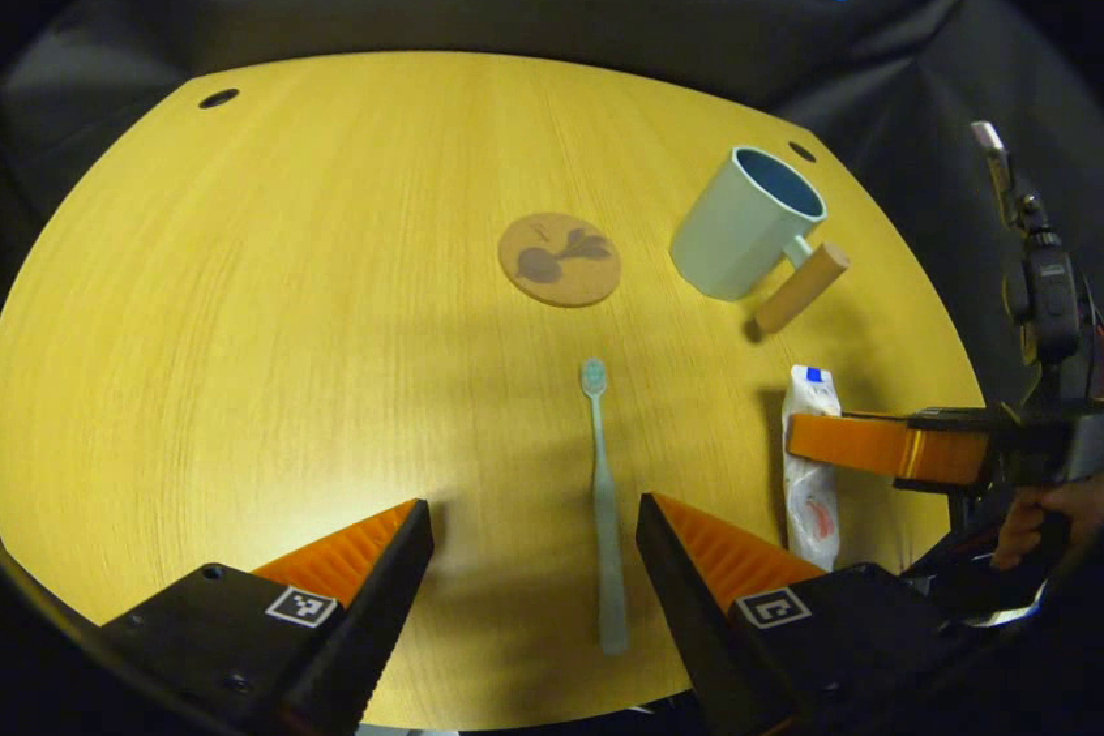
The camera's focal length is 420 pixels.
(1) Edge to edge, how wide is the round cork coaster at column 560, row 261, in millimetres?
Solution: 82 mm
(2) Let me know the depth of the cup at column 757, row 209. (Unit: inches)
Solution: 8.2 in
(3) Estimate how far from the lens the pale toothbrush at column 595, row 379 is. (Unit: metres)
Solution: 0.225 m
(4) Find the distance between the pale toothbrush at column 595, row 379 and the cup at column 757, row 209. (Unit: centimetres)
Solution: 14.6 cm
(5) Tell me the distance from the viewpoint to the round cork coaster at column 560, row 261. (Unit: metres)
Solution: 0.271 m
